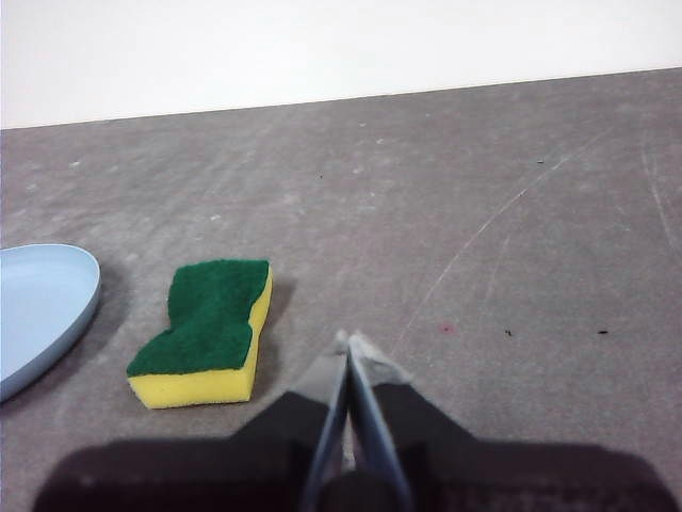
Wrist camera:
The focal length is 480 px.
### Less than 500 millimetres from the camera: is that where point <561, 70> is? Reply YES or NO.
NO

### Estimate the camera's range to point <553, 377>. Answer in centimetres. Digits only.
26.1

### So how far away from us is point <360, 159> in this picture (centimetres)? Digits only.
54.5

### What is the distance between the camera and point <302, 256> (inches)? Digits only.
15.5

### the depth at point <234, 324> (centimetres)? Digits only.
28.6

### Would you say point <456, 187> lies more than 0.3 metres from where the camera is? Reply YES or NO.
YES

